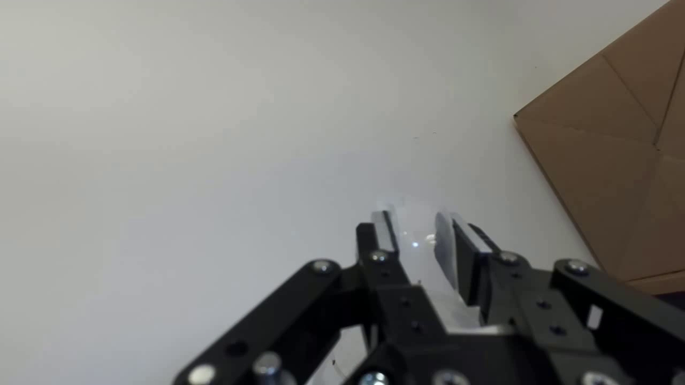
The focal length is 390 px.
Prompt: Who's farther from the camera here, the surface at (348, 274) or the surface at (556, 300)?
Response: The surface at (348, 274).

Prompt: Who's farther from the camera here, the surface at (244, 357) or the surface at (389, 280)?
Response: The surface at (389, 280).

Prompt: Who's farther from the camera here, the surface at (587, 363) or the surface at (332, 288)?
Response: The surface at (332, 288).

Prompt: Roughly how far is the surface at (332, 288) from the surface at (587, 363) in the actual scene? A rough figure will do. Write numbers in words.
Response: Six centimetres.

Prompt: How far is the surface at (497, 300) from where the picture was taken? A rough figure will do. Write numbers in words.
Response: Ten centimetres.

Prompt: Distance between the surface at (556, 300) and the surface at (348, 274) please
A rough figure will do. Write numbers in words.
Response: Six centimetres.

